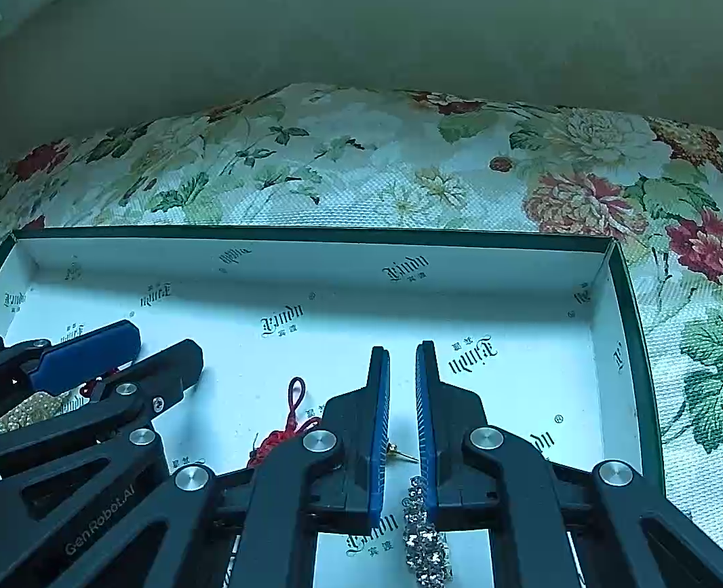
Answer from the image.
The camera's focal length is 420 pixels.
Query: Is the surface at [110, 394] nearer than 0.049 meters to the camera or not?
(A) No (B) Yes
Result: (A) No
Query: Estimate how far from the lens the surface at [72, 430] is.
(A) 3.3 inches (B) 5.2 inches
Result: (A) 3.3 inches
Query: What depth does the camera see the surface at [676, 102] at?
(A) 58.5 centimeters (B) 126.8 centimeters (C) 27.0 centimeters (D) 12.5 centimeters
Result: (C) 27.0 centimeters
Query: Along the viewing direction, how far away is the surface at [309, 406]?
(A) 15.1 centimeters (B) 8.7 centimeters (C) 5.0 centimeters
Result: (A) 15.1 centimeters
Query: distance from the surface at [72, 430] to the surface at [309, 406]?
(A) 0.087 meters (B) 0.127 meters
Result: (A) 0.087 meters
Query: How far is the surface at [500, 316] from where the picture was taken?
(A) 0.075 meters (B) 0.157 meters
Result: (B) 0.157 meters
